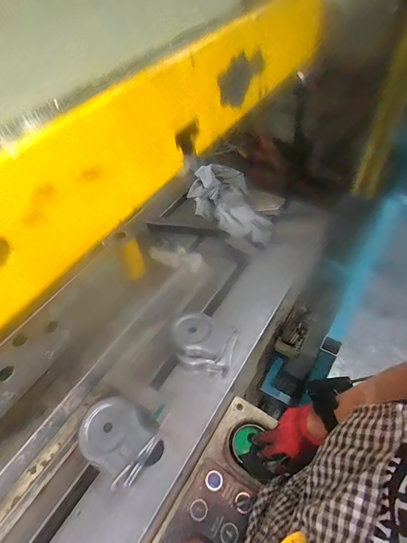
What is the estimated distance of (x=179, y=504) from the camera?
57.3 cm

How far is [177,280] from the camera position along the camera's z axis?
26.96 inches

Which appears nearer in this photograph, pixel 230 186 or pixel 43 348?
pixel 43 348

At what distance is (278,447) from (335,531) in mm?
305

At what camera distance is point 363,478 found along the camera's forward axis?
24.6 centimetres

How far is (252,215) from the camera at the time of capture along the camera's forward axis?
0.925 metres

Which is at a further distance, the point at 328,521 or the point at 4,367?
the point at 4,367

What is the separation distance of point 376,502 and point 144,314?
0.517m

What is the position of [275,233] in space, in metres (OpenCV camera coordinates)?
(0.198, -0.106, 0.918)

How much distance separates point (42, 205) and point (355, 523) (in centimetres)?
31.2

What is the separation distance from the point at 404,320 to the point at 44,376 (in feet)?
3.760

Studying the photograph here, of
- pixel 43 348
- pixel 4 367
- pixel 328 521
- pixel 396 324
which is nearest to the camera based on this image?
pixel 328 521

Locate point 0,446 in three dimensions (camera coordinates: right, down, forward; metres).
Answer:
(-0.291, 0.251, 0.476)

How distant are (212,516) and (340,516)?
1.317 feet

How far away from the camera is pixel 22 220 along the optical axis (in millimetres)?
220

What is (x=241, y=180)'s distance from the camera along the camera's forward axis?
3.524 ft

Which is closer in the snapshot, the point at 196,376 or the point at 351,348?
the point at 196,376

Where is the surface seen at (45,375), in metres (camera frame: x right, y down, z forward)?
(-0.249, 0.164, 0.524)

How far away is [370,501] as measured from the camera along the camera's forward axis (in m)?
0.236

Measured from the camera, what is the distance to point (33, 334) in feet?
1.537

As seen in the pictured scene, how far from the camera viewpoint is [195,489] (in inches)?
23.08

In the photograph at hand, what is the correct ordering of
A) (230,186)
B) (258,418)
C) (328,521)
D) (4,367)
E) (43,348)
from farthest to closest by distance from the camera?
(230,186)
(258,418)
(43,348)
(4,367)
(328,521)

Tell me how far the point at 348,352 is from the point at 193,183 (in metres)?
0.779
